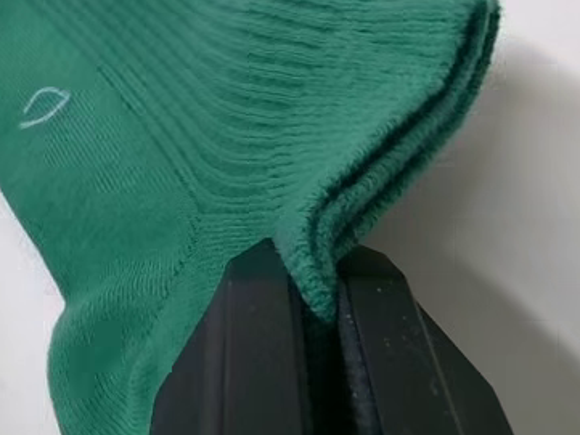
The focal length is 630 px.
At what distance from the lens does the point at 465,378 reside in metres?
0.067

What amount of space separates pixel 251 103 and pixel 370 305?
5.4cm

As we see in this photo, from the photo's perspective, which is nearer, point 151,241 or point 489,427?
point 489,427

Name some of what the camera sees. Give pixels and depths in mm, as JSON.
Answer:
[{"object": "cuff", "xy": [410, 111], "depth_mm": 84}]

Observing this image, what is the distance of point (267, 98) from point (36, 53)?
0.250 feet

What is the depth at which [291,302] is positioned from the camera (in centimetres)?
7.2

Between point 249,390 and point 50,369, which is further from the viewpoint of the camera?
point 50,369

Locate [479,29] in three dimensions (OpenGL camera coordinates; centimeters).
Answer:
(2.5, 2.5, -8.5)

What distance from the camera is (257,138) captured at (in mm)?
111

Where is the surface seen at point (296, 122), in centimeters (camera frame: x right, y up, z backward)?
(0.1, 1.6, -10.5)

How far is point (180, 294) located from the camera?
11.6cm

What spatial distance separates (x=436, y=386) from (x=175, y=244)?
0.218ft

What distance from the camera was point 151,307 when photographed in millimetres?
120

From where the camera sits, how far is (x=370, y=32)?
98mm

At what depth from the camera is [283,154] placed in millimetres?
104

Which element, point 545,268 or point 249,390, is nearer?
point 249,390

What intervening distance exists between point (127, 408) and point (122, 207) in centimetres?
3.9

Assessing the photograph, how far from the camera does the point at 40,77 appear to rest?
0.495 feet
